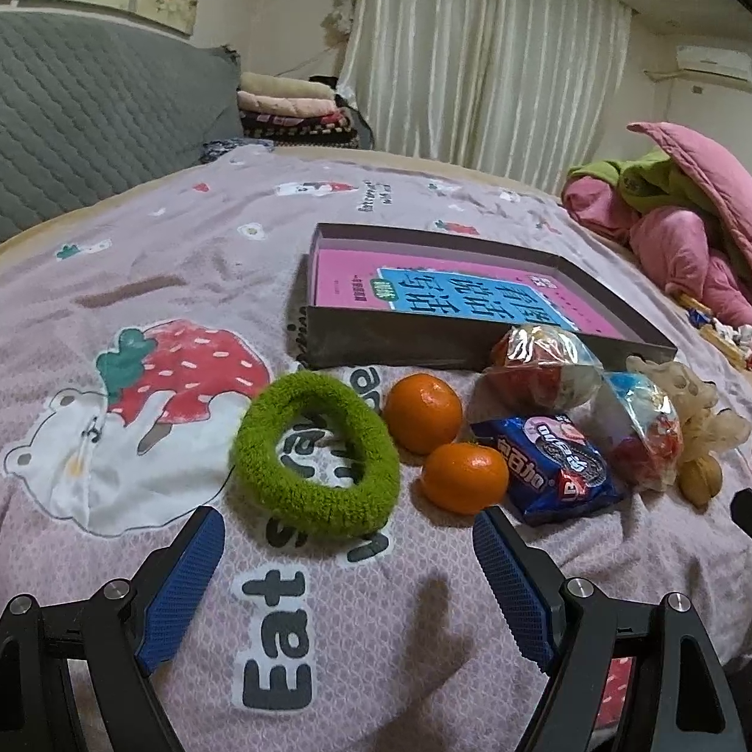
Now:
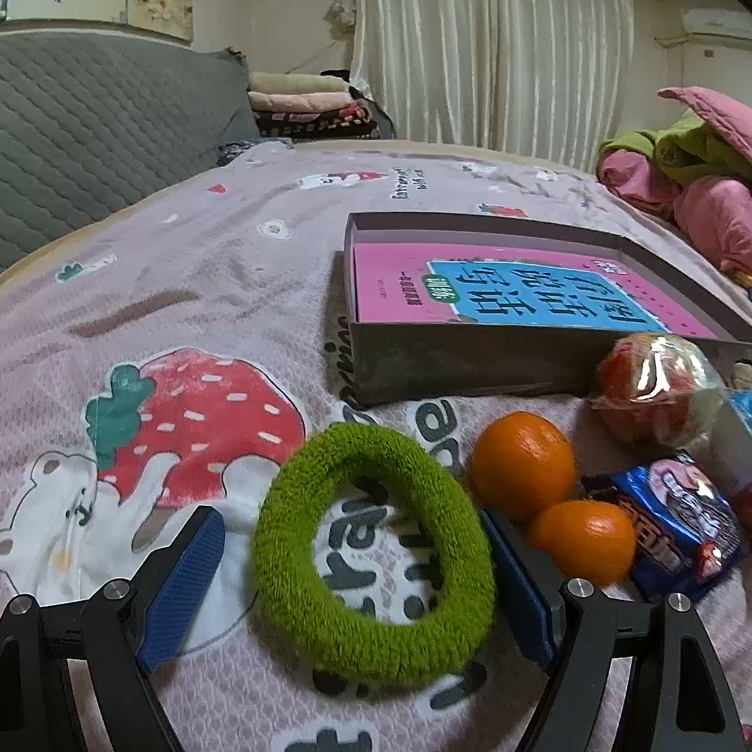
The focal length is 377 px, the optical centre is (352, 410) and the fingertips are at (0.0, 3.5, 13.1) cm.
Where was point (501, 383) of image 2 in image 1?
[420, 358]
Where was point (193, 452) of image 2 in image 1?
[186, 389]
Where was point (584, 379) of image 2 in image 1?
[485, 358]
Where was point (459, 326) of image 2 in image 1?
[390, 313]
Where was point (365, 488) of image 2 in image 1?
[311, 418]
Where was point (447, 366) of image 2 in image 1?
[379, 344]
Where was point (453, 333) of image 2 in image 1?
[385, 318]
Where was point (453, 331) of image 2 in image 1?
[385, 317]
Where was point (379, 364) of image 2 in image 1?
[327, 338]
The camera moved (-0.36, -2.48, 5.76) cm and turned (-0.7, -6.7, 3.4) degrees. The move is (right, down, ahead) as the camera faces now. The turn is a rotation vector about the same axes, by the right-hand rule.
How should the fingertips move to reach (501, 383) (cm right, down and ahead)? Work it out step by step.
Match in image 1: (420, 358)
Lens distortion: too large to triangulate
Depth ≈ 15.5 cm
Right of the camera ≈ 6.5 cm
Down from the camera ≈ -1.2 cm
Offset = (right, down, depth) − fingertips = (6.5, -1.2, 15.5) − (0.0, 3.5, 13.1) = (6.5, -4.7, 2.4) cm
Would closing now pinch that exact spot? no
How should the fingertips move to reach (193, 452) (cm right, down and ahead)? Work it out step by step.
Match in image 1: (186, 389)
Lens distortion: small
Corrected for the turn = (186, 389) rotated by (0.7, 6.7, -3.4) degrees = (235, 394)
Shift in y = 394 − 452 = -58 px
Pixels from centre = 394 − 410 = -16 px
Depth = (focal length × move down − pixels from centre × move ahead) / shift = (377 × (-2.48) − (-16) × 5.76) / (-58) = (-934.96 − (-92.16)) / (-58) = -842.8 / (-58) = 14.5 cm
Right of the camera ≈ -6.6 cm
Down from the camera ≈ 1.8 cm
Offset = (right, down, depth) − fingertips = (-6.6, 1.8, 14.5) − (0.0, 3.5, 13.1) = (-6.6, -1.7, 1.4) cm
Would closing now pinch that exact spot? no
